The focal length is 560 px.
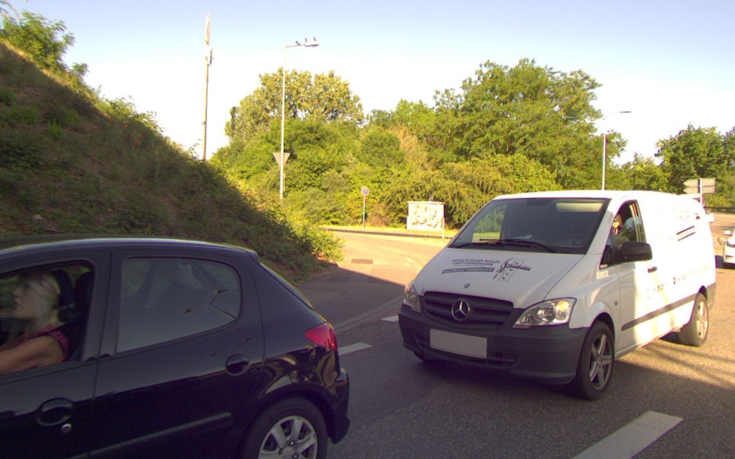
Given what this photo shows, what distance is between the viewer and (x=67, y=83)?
13.7 metres

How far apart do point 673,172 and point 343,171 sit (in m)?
30.2

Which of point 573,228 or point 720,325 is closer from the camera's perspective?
point 573,228

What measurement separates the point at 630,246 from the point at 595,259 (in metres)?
0.50

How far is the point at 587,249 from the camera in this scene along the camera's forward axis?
17.0ft

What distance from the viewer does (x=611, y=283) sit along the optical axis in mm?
5165

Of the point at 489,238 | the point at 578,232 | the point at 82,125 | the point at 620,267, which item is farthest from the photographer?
the point at 82,125

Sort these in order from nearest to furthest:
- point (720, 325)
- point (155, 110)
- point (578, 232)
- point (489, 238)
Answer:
1. point (489, 238)
2. point (578, 232)
3. point (720, 325)
4. point (155, 110)

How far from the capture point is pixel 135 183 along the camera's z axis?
11.0 m

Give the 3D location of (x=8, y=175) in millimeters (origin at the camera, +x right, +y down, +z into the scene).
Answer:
(-5756, -833, 8605)

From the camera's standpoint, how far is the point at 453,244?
20.3ft

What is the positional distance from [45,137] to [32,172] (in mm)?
1853

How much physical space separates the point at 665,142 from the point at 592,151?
10.2 meters

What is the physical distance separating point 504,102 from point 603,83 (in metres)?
8.73

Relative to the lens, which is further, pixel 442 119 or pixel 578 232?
pixel 442 119

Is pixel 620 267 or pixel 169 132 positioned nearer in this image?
pixel 620 267

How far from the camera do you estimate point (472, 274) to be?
5.26 metres

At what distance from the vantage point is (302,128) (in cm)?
5273

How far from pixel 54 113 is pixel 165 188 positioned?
2.91 metres

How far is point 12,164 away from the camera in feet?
30.3

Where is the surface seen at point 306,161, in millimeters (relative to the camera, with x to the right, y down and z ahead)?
(-5518, -5851, 49707)

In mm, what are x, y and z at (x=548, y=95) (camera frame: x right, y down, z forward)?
(16850, -12018, 52552)

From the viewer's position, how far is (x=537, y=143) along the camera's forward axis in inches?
1878
